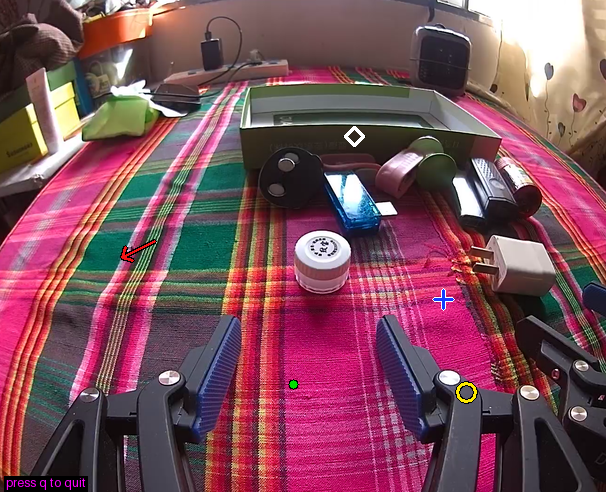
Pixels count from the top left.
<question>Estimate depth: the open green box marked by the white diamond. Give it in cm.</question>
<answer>20.4 cm</answer>
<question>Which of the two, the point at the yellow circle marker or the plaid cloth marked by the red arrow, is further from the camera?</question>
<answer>The plaid cloth marked by the red arrow</answer>
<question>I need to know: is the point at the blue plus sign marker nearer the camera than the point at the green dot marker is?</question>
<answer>No</answer>
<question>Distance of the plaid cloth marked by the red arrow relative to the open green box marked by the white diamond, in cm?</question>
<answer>18.3 cm</answer>
